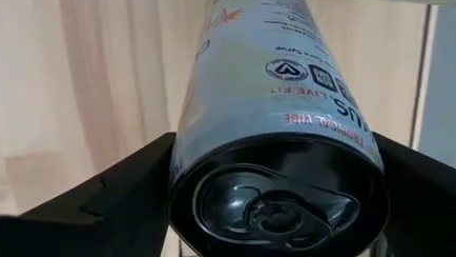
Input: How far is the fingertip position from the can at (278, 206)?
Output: roughly 3.1 centimeters
